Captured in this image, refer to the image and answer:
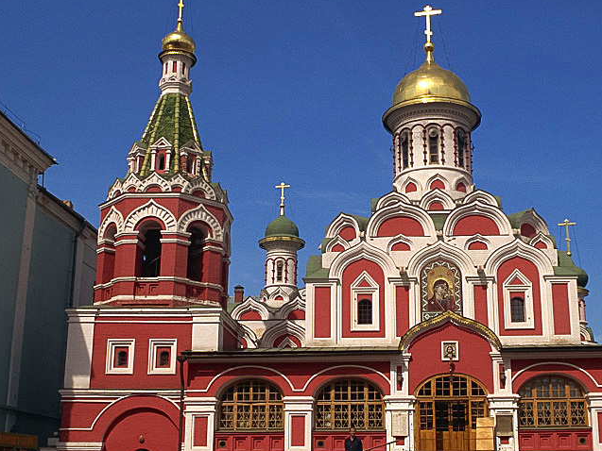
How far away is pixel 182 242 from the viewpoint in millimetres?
28118

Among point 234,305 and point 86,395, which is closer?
point 86,395

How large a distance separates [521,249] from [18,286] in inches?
633

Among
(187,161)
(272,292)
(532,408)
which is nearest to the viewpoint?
(532,408)

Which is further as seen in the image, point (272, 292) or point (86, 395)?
point (272, 292)

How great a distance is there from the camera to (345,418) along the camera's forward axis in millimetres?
24810

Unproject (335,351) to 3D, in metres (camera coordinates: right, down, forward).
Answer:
(1.00, 3.59, 24.66)

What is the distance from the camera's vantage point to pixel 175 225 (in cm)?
2817

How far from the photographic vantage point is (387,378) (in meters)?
24.7

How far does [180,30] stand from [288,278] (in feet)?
62.5

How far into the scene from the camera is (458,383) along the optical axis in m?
24.5

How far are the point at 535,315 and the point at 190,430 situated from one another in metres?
10.8

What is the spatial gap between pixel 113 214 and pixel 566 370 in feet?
49.4

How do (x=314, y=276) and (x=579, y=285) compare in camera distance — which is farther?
(x=579, y=285)

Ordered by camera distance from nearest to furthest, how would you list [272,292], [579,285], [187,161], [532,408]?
[532,408]
[187,161]
[579,285]
[272,292]

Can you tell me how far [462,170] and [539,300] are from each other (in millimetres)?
7456

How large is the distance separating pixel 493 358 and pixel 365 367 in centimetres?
370

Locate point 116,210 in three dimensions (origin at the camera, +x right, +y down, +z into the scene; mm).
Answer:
(-5980, -474, 28772)

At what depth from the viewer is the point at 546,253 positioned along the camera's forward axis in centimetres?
2653

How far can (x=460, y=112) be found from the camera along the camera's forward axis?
32.4m

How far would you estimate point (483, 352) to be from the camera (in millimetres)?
24623

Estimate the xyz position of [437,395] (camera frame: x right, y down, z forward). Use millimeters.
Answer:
(3874, 4862, 24474)

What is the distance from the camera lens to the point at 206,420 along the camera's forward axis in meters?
25.1
